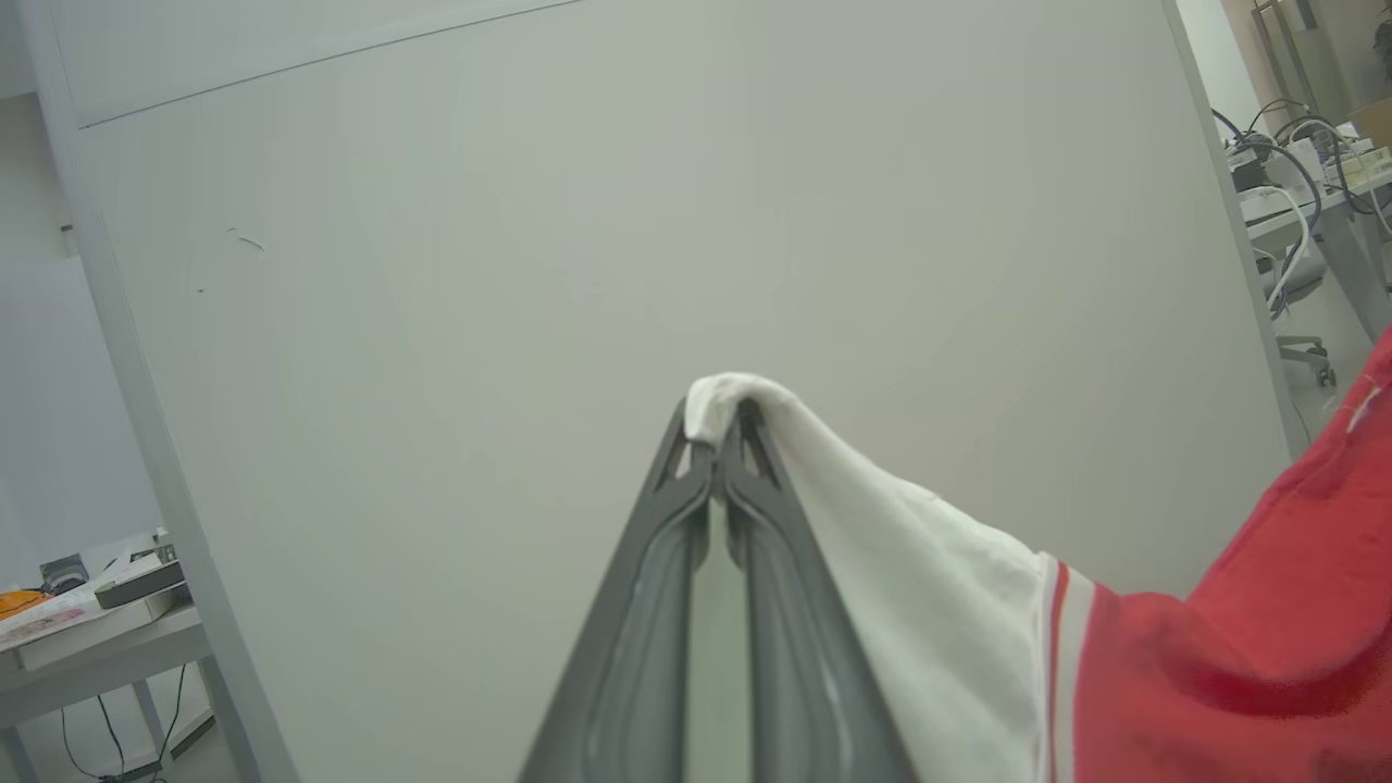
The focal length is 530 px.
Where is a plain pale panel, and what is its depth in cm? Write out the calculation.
Position in the image: (651, 218)
Opposite edges: (166, 423), (1215, 126)
Apparent size = √((1215 - 166)² + (423 - 126)²) = 1090 px
Physical size ≈ 116.3 cm
Distance from the camera = focal length · physical size / apparent size = 530 · 116.3 / 1090 = 56.5 cm
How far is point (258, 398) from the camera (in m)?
0.48
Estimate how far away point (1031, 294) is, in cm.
56.8
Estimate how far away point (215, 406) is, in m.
0.48
